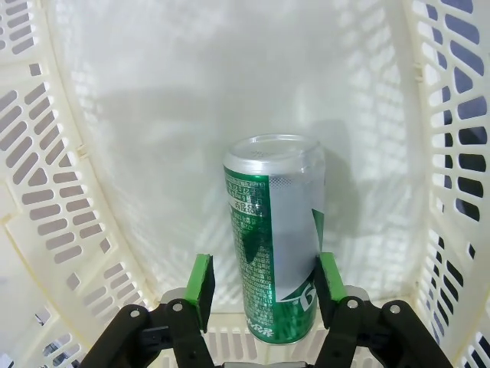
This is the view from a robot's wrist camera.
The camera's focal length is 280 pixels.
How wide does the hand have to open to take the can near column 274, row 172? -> About 4.7 centimeters
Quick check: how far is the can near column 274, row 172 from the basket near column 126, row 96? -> About 11.7 centimeters
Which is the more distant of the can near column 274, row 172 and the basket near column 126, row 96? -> The basket
